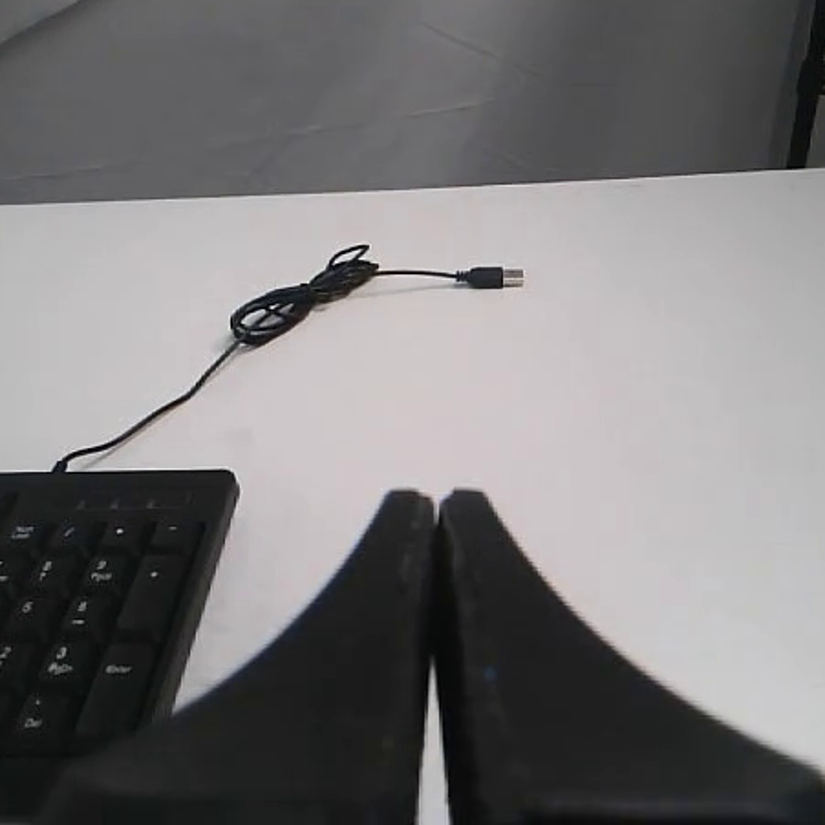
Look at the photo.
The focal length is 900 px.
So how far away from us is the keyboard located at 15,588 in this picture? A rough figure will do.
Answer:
approximately 33 cm
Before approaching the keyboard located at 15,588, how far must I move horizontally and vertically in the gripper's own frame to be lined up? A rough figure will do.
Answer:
left 15 cm, then down 12 cm
